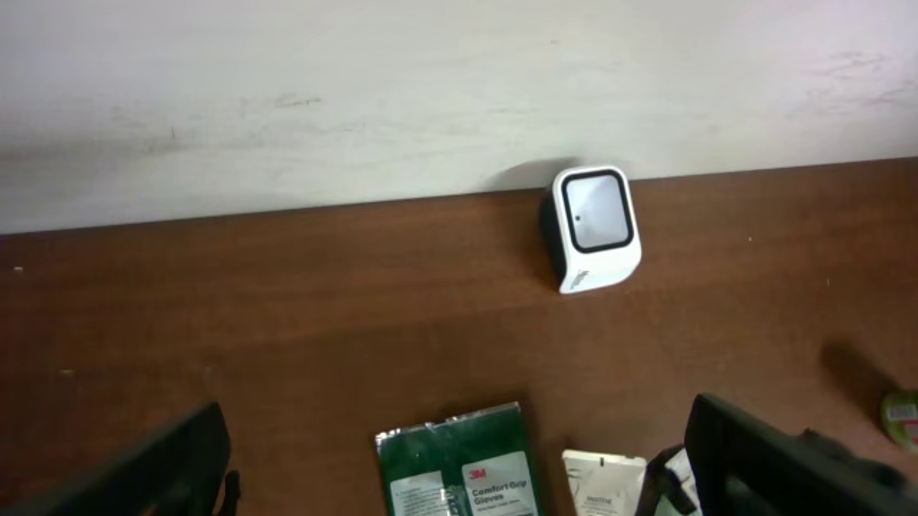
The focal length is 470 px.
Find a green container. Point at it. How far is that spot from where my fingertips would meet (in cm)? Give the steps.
Where the fingertips would meet: at (457, 424), depth ≈ 9.5 cm
Green container: at (456, 466), depth ≈ 43.5 cm
Ahead = object depth - fingertip depth = 43.5 - 9.5 = 34.0 cm
Right of the fingertips ≈ -0.4 cm
Down from the fingertips ≈ 16.0 cm
Distance = sqrt(ahead^2 + right^2 + down^2) = sqrt(34.0^2 + (-0.4)^2 + 16.0^2) = 37.6 cm
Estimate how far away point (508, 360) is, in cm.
50.0
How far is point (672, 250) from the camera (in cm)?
58.2
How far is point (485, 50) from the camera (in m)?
0.369
